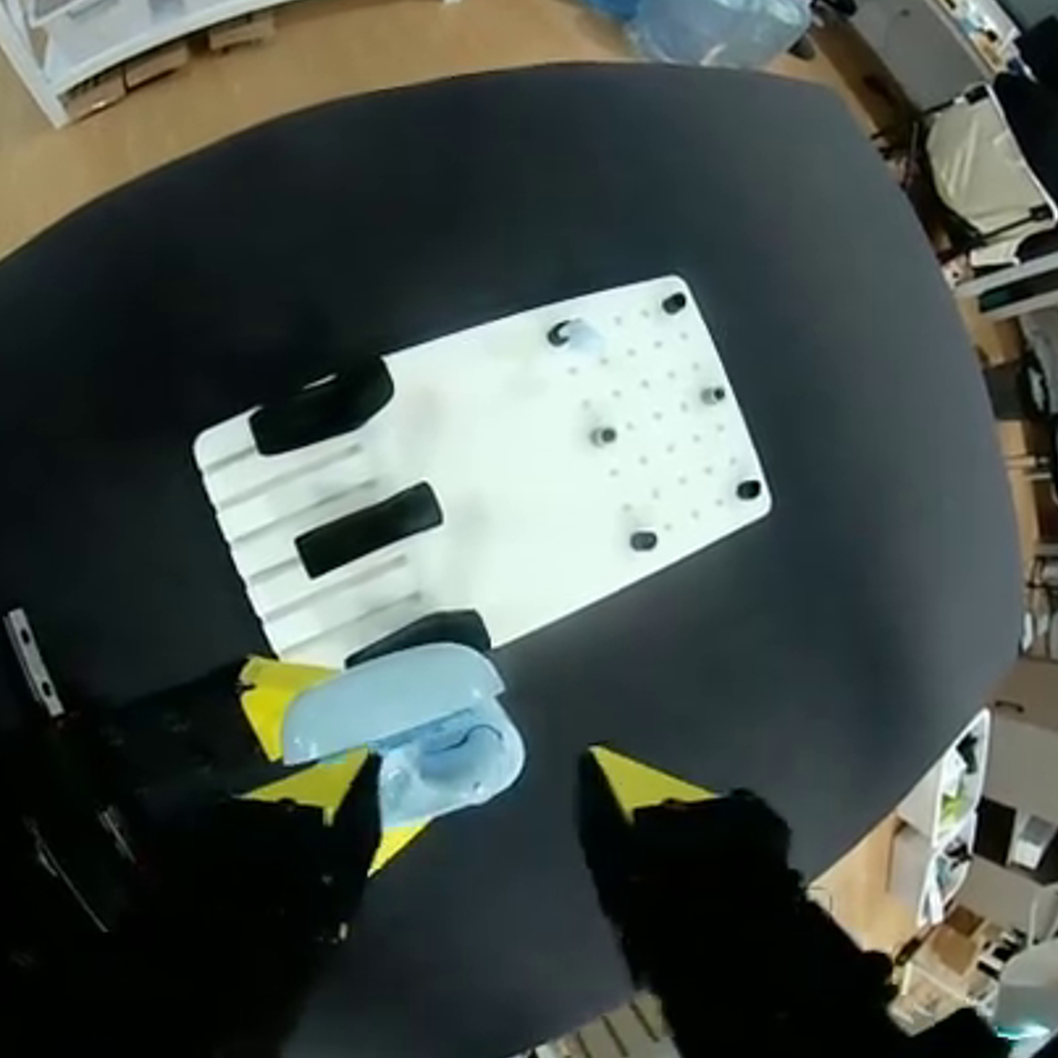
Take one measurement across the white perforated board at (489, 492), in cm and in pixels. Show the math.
Physical size ≈ 15.8 cm
Endpoints: (431, 342), (542, 626)
Size in the image = √((542 − 431)² + (626 − 342)²) = 305 px
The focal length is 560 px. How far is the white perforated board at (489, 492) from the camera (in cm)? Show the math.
Distance = focal length × physical size ÷ size in the image = 560 × 15.8 ÷ 305 = 29.0 cm
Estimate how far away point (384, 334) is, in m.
0.270
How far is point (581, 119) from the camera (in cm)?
29.1
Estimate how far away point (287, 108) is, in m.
0.909
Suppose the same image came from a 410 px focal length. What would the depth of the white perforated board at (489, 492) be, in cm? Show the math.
Distance = focal length × physical size ÷ size in the image = 410 × 15.8 ÷ 305 = 21.2 cm
